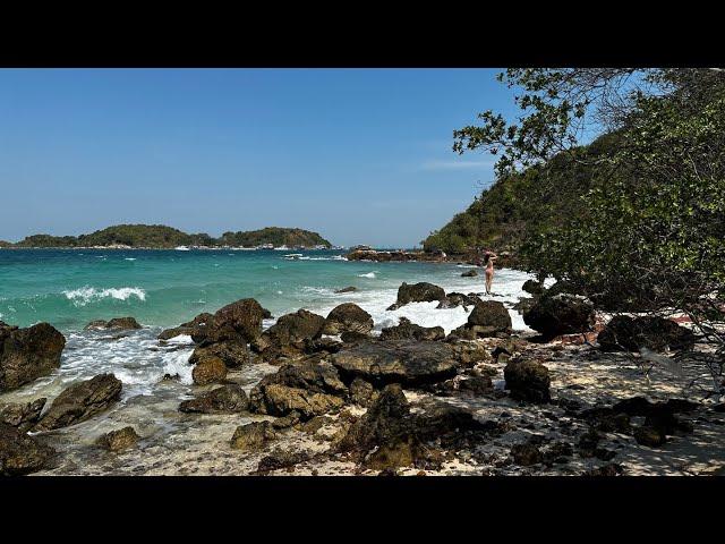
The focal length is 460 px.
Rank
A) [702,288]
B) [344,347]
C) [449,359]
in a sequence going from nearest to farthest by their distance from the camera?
[702,288]
[449,359]
[344,347]

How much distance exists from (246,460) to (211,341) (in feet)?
27.1

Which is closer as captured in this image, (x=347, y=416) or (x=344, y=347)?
(x=347, y=416)

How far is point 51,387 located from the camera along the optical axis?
1140cm

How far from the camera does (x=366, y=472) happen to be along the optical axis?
641 cm

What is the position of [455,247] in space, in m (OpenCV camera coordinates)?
(16.20, -4.22, 79.12)

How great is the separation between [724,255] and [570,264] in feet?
5.88

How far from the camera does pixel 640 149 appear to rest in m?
5.44

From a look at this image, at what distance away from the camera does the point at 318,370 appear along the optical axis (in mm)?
10141

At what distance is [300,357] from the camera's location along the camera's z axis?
14188 mm

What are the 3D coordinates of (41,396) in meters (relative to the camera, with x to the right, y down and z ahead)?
(-7.61, 2.94, 10.81)

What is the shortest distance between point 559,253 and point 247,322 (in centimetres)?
1233

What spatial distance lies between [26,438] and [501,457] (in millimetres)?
7510

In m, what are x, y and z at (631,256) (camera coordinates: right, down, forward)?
(2.94, -0.17, 4.99)

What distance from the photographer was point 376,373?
10148 mm

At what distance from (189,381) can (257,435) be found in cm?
481

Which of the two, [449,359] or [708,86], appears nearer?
[708,86]

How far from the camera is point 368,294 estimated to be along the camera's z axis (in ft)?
97.9

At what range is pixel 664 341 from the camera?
6.20 metres

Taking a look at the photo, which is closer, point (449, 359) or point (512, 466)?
point (512, 466)

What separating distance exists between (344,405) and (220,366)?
13.7 ft

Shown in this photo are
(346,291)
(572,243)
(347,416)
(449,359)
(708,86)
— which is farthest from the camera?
(346,291)

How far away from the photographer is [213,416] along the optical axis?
9.19m
